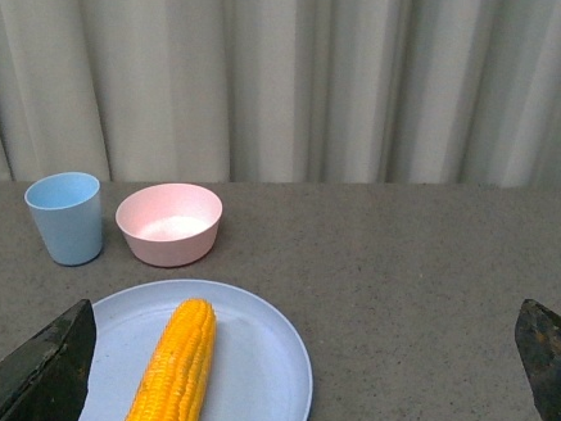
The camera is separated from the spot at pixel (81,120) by 65.5 centimetres.
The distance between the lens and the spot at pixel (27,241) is 58.6 centimetres.
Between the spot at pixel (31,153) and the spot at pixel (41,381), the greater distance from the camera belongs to the spot at pixel (31,153).
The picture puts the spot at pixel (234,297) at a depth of 48.2 centimetres.
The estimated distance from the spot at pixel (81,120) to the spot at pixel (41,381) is 63.8 centimetres.
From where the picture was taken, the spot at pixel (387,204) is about 68.1 centimetres away.
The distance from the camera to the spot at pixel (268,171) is 72.8 centimetres.
